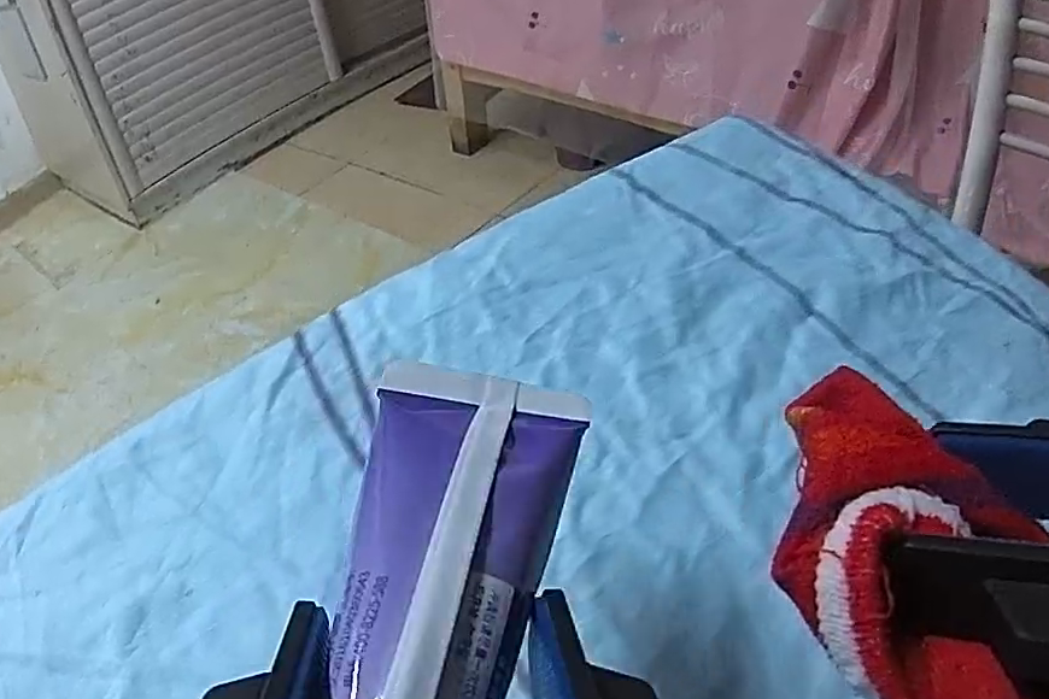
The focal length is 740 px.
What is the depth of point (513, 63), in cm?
148.1
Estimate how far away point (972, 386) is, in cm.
21.3
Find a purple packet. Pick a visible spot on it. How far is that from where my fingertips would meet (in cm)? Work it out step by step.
Where the fingertips would meet: pixel (424, 633), depth ≈ 13.1 cm
Purple packet: pixel (470, 458), depth ≈ 13.5 cm
Ahead = object depth - fingertip depth = 13.5 - 13.1 = 0.4 cm
Right of the fingertips ≈ 0.8 cm
Down from the fingertips ≈ -3.1 cm
Straight-line distance = sqrt(ahead^2 + right^2 + down^2) = sqrt(0.4^2 + 0.8^2 + (-3.1)^2) = 3.2 cm
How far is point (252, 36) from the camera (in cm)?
179.2
